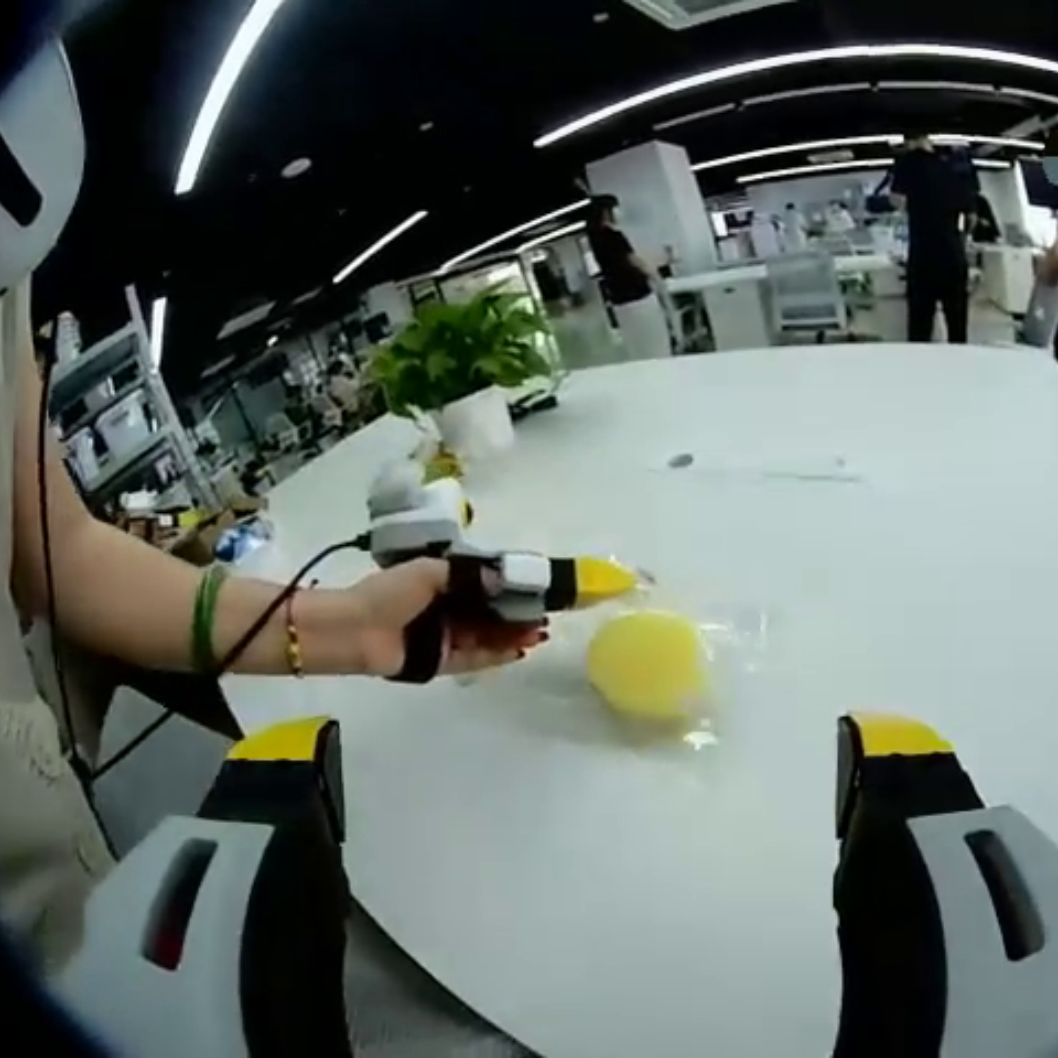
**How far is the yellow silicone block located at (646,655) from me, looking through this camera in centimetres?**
Around 30.2 cm

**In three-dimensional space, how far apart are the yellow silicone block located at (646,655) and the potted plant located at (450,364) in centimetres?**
Around 63.5 cm

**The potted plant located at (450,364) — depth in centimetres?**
Around 74.6 cm

